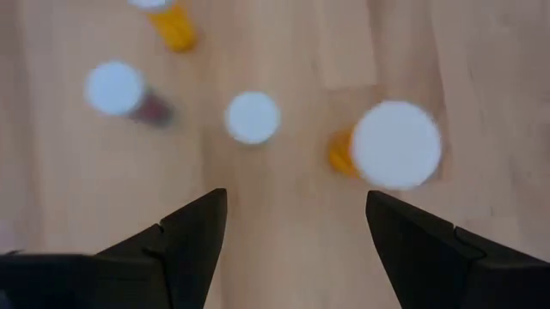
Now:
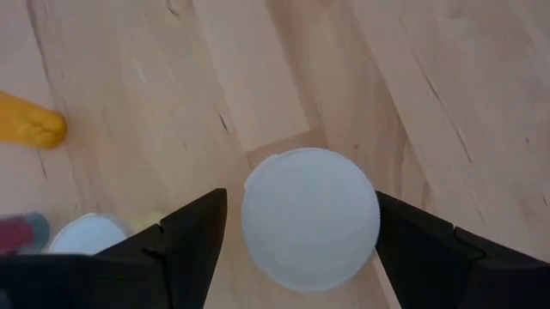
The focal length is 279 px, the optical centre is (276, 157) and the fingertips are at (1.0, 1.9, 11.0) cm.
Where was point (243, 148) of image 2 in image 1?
[326, 86]
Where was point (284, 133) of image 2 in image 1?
[358, 82]
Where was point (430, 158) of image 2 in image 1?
[458, 127]
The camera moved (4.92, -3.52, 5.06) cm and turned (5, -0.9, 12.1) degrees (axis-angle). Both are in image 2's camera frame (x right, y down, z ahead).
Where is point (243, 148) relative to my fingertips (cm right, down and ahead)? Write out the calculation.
In image 1: (326, 86)
Lens distortion: small
Corrected for the turn = (326, 86) rotated by (-5, 0.9, -12.1) degrees = (316, 102)
Disparity in x = 316 - 243 = 73 px
Pixels from centre = 316 - 276 = 40 px
Depth = (focal length * move right - pixels from centre * move ahead) / disparity = (279 * 4.92 - 40 * 5.06) / 73 = (1372.68 - 202.4) / 73 = 1170.28 / 73 = 16.0 cm
Right of the camera = (x - centre x) * depth / focal length = (243 - 276) * 16.0 / 279 = -1.9 cm
Down from the camera = (y - centre y) * depth / focal length = (148 - 157) * 16.0 / 279 = -0.5 cm
Offset = (right, down, depth) - fingertips = (-1.9, -0.5, 16.0) - (1.0, 1.9, 11.0) = (-2.9, -2.4, 5.0) cm
Between the fingers? no
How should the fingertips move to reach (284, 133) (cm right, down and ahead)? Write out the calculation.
In image 1: (358, 82)
Lens distortion: small
Corrected for the turn = (358, 82) rotated by (-5, 0.9, -12.1) degrees = (346, 92)
Disparity in x = 346 - 284 = 62 px
Pixels from centre = 346 - 276 = 70 px
Depth = (focal length * move right - pixels from centre * move ahead) / disparity = (279 * 4.92 - 70 * 5.06) / 62 = (1372.68 - 354.2) / 62 = 1018.48 / 62 = 16.4 cm
Right of the camera = (x - centre x) * depth / focal length = (284 - 276) * 16.4 / 279 = 0.5 cm
Down from the camera = (y - centre y) * depth / focal length = (133 - 157) * 16.4 / 279 = -1.4 cm
Offset = (right, down, depth) - fingertips = (0.5, -1.4, 16.4) - (1.0, 1.9, 11.0) = (-0.5, -3.3, 5.4) cm
Between the fingers? no
